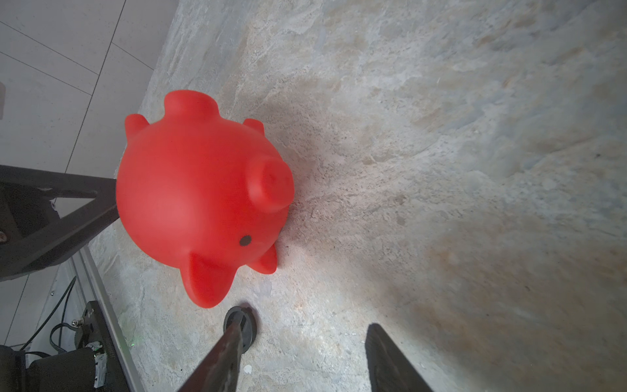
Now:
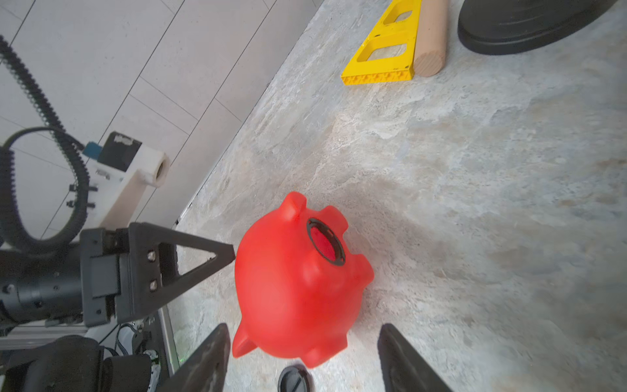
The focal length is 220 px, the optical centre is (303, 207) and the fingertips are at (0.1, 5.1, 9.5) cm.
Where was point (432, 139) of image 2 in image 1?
[349, 17]
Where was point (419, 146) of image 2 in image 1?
[337, 29]
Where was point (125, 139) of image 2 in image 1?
out of view
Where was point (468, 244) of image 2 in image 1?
[394, 119]
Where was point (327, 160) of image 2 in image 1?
[245, 79]
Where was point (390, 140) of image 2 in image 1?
[307, 33]
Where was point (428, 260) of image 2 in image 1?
[356, 150]
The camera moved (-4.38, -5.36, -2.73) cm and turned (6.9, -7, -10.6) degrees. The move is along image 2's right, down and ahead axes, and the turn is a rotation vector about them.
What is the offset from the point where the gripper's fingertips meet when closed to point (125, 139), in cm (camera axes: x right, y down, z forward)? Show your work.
In image 1: out of view, so can't triangulate
Estimated depth ≈ 21.0 cm
Right of the camera ≈ -16.9 cm
Down from the camera ≈ -6.1 cm
From the fingertips = (right, down, depth) − fingertips = (-16.9, -6.1, 21.0) − (0.1, 5.1, 9.5) = (-17.0, -11.2, 11.5) cm
Between the fingers? no
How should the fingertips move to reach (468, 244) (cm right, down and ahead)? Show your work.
In image 1: (394, 119)
Lens distortion: small, but non-square pixels can throw off triangulation
Estimated depth ≈ 18.1 cm
Right of the camera = (x − centre x) × depth ÷ focal length = (468 − 303) × 18.1 ÷ 220 = 13.6 cm
Down from the camera = (y − centre y) × depth ÷ focal length = (244 − 207) × 18.1 ÷ 220 = 3.0 cm
From the fingertips = (right, down, depth) − fingertips = (13.6, 3.0, 18.1) − (0.1, 5.1, 9.5) = (13.5, -2.1, 8.6) cm
Between the fingers? no
